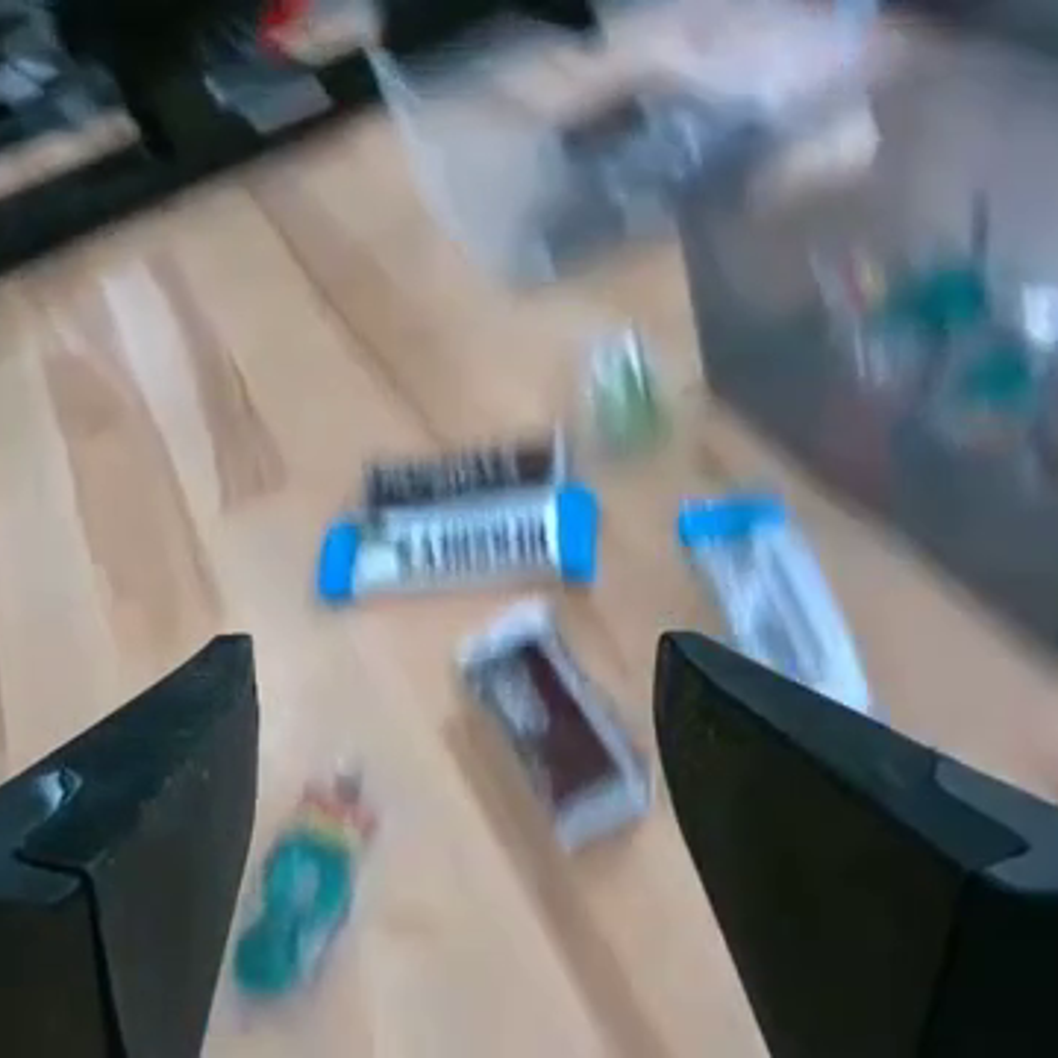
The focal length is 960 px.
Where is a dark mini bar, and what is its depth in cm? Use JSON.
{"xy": [551, 715], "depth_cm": 27.1}
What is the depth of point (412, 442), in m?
0.377
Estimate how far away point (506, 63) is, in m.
0.593
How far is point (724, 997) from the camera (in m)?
0.221
